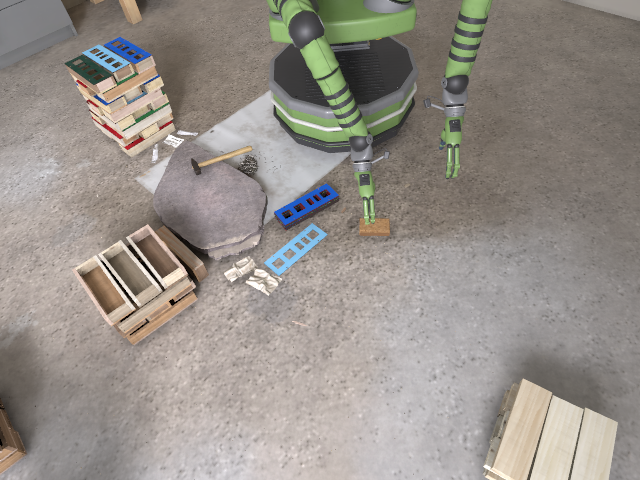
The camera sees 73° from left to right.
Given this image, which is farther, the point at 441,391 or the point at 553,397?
the point at 441,391

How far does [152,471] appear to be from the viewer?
1168mm

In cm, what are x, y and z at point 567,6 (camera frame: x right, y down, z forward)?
(142.3, -134.3, 250.2)

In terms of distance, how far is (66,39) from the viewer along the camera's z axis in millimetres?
2654

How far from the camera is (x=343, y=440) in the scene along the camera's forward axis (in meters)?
1.18

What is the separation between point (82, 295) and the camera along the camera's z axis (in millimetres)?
1522

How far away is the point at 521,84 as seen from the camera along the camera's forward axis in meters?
2.09

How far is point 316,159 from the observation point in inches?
73.35

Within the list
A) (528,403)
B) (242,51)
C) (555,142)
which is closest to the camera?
(528,403)

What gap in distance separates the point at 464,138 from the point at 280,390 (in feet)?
4.27

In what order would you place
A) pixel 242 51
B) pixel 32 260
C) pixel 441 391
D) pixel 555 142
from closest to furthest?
1. pixel 441 391
2. pixel 32 260
3. pixel 555 142
4. pixel 242 51

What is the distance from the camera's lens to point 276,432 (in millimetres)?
1207

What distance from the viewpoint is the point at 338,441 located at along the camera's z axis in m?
1.18

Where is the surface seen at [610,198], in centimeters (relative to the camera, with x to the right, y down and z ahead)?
(108.8, -15.5, 163.0)

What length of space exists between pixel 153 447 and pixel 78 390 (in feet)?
1.03

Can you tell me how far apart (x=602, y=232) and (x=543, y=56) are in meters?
1.14

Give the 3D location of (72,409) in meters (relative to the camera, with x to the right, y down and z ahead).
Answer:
(-0.730, 0.500, 1.283)

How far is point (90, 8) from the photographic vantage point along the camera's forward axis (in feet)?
9.48

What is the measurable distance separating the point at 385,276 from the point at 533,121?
3.475 feet

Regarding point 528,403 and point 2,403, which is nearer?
point 528,403

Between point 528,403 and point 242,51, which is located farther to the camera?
point 242,51

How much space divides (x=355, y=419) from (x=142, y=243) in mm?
891

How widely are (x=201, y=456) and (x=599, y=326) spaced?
1230 mm
